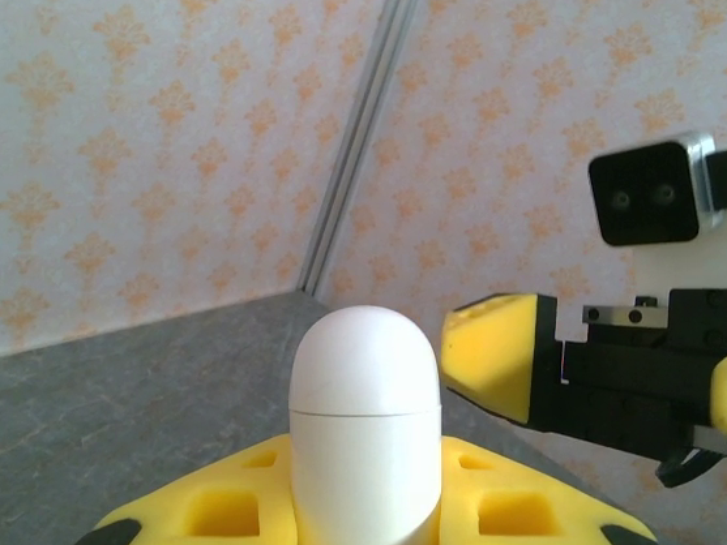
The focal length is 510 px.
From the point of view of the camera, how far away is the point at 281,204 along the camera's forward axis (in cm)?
83.0

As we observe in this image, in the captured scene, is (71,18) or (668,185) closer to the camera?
(668,185)

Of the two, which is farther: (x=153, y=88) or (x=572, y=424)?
(x=153, y=88)

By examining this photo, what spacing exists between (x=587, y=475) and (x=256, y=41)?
74.8cm

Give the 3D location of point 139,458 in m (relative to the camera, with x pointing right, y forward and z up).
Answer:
(-0.213, 0.481, -0.176)

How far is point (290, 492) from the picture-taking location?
0.070m

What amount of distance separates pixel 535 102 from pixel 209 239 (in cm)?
50.2

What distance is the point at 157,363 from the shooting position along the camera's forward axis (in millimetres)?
614

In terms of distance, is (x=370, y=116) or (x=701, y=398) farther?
(x=370, y=116)

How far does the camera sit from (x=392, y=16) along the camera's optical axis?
798 mm

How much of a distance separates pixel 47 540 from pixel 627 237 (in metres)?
0.449

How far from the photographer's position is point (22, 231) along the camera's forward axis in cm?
53.0

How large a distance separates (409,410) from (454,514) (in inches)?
0.57

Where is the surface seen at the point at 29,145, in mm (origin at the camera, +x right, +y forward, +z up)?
(-327, 498, 125)

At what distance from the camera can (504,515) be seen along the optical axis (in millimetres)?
71

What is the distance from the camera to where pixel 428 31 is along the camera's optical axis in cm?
79.2

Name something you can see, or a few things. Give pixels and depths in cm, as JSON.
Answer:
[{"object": "case", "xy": [364, 446], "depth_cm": 6.3}]

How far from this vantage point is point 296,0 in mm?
666
